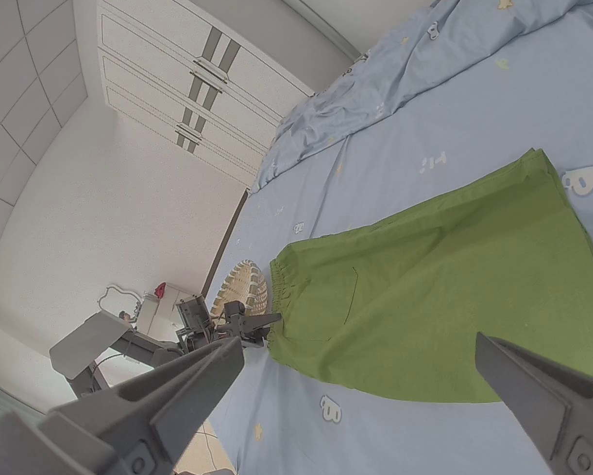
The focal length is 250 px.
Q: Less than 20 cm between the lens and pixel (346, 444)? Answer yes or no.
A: no
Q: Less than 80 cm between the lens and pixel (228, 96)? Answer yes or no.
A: no
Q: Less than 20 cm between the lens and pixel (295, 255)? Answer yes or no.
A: no
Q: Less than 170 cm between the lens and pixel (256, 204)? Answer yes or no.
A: yes
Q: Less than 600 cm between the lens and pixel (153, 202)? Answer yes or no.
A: yes
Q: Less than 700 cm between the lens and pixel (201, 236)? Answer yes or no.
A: yes
